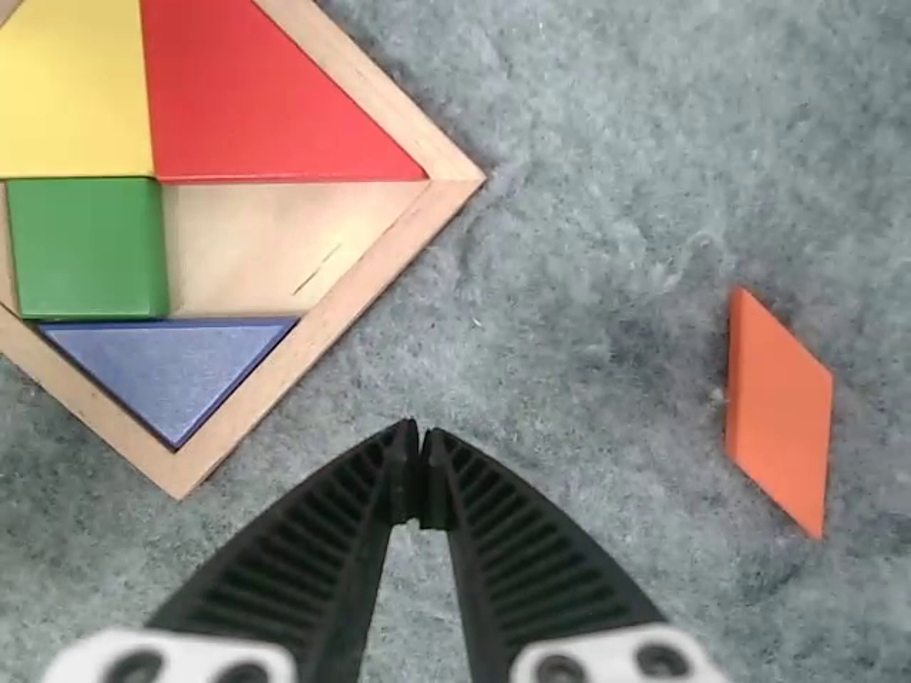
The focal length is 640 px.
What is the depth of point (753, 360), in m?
0.172
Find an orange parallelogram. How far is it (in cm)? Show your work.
Position in the image: (777, 410)
Edges: (727, 411), (832, 415)
Size in the image = sqrt((832 - 727)**2 + (415 - 411)**2) = 105 px
True size ~ 2.7 cm
Depth = focal length * true size / size in the image = 640 * 2.7 / 105 = 16.5 cm
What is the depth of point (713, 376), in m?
0.180
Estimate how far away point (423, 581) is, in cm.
18.7
